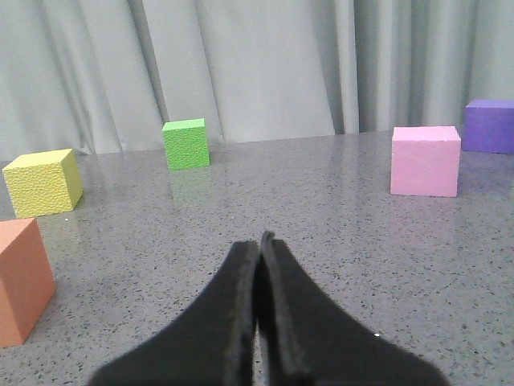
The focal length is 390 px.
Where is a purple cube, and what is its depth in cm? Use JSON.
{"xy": [490, 117], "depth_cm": 50.8}
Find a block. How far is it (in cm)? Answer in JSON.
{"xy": [43, 182], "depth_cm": 44.3}
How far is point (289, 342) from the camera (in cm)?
6.8
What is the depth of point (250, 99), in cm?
68.6
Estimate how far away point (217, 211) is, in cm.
41.9
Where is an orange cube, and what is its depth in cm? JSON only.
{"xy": [27, 285], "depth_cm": 26.5}
